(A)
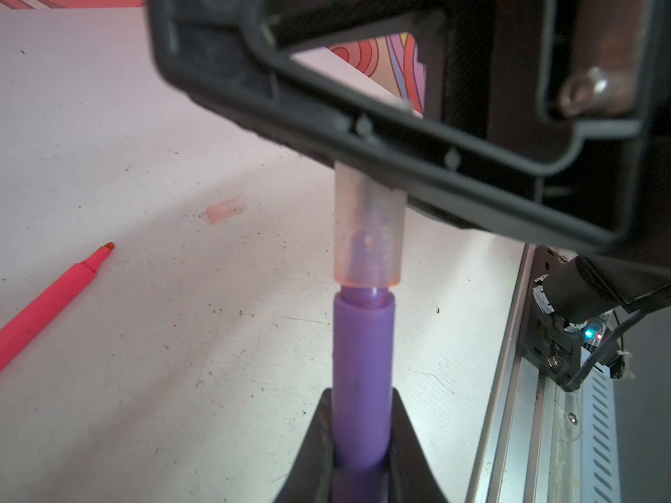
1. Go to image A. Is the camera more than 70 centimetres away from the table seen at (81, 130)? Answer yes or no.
no
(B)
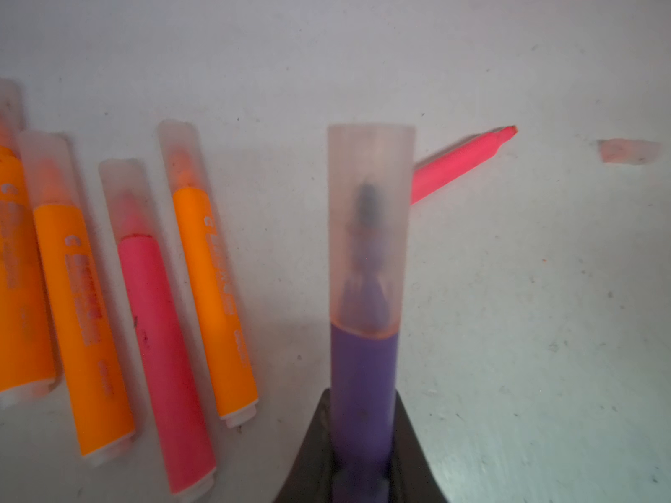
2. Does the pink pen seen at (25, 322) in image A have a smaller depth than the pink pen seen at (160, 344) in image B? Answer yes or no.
no
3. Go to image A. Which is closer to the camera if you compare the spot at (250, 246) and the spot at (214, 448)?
the spot at (214, 448)
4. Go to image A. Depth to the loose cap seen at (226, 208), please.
29.2 centimetres
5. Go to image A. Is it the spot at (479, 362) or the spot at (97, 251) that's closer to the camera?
the spot at (97, 251)
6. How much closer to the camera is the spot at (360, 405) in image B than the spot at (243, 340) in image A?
17.0 centimetres
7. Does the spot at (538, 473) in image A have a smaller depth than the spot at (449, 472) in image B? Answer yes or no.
no
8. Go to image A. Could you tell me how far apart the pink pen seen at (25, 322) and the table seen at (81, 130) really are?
20.1 centimetres
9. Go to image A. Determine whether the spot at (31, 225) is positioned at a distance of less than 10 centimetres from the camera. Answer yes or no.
no
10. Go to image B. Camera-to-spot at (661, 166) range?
19.2 centimetres
